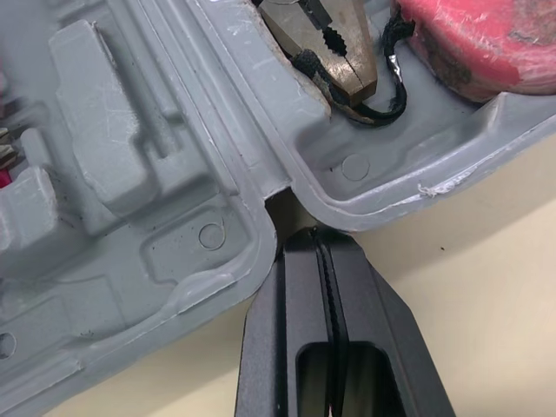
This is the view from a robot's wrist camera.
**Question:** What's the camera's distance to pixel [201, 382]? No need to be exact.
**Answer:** Close to 10 centimetres.

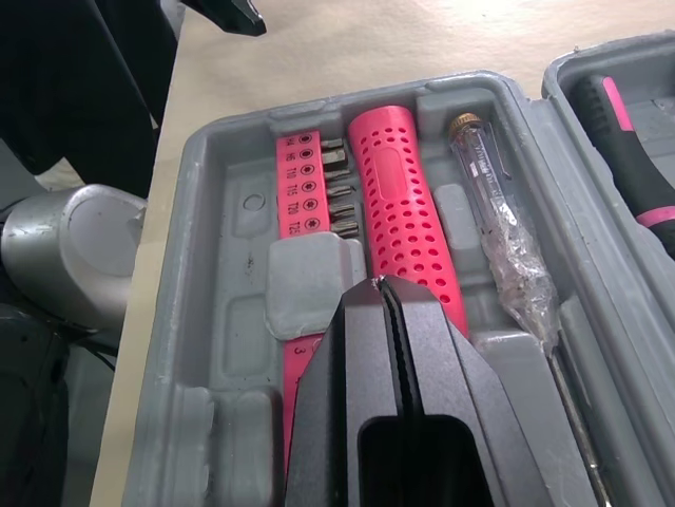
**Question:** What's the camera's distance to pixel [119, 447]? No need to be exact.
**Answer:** Close to 12 centimetres.

